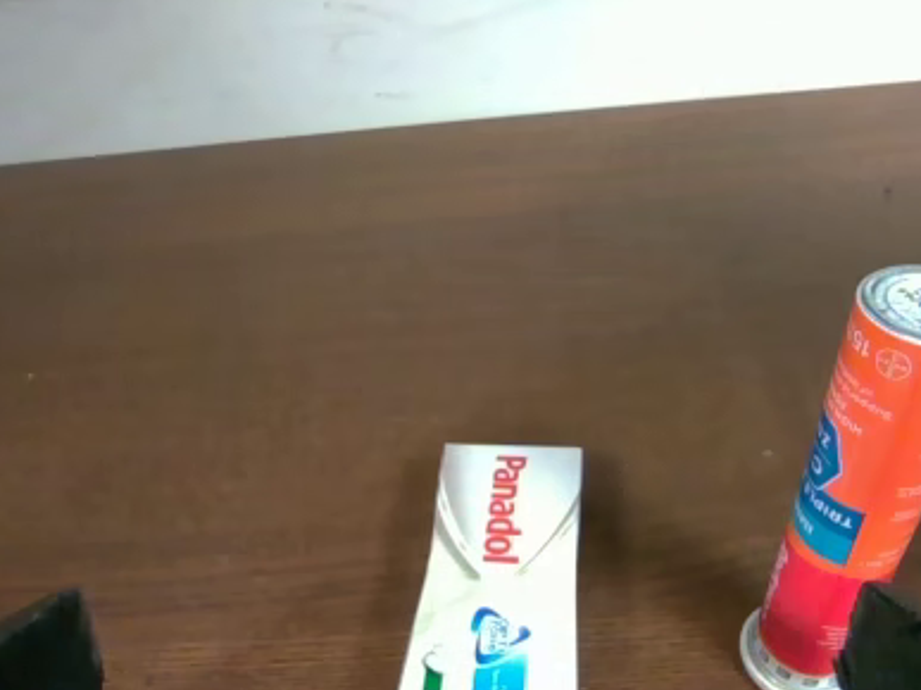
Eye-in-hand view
<question>How far back from the lens is the white Panadol box @ <496, 617>?</question>
<answer>22.6 centimetres</answer>
<question>How far in the gripper's pointing direction does the orange tube @ <881, 486> lie beyond the fingertips?</question>
<answer>6.8 centimetres</answer>
<question>Where's the orange tube @ <881, 486> relative to the claw, left or right?</question>
<answer>right</answer>
<question>sideways move needed to align with the white Panadol box @ <496, 617>?</question>
<answer>0.6 centimetres right</answer>
